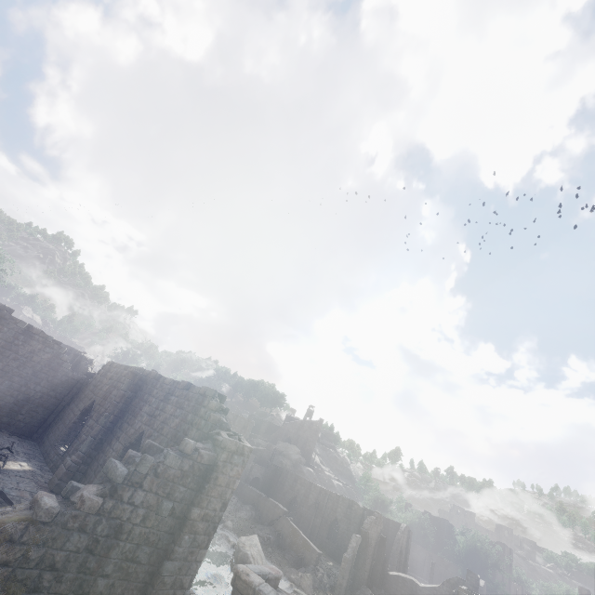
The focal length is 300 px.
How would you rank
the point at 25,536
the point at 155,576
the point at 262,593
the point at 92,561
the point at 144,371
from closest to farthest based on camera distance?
the point at 262,593 → the point at 25,536 → the point at 92,561 → the point at 155,576 → the point at 144,371

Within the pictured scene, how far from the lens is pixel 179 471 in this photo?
31.6ft

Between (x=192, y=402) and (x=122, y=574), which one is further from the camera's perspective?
(x=192, y=402)

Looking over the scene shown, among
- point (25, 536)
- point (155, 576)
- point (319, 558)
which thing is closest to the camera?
point (25, 536)

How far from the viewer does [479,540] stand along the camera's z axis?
57.5m

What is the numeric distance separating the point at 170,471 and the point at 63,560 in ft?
9.51

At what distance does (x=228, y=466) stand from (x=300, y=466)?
73570 millimetres

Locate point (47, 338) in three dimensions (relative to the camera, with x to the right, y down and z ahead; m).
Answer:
(-18.91, 3.13, 22.53)

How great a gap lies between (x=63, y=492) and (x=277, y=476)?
50.1 meters

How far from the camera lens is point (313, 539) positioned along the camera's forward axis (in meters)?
42.8

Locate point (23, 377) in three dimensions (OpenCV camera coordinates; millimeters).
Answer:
(-19758, 5803, 21469)

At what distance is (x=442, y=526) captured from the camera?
69.1m

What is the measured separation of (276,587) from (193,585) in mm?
25144

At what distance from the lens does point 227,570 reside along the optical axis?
94.1 ft

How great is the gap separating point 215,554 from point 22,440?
856 inches

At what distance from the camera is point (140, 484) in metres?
8.81

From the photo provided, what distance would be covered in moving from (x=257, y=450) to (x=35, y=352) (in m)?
41.1

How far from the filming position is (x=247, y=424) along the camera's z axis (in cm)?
4594

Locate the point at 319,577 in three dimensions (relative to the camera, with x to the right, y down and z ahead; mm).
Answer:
(2310, 29635, 31453)

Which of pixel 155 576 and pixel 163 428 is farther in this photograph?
pixel 163 428

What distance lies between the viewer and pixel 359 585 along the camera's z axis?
106 ft

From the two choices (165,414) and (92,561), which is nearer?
(92,561)

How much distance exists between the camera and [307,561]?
1313 inches
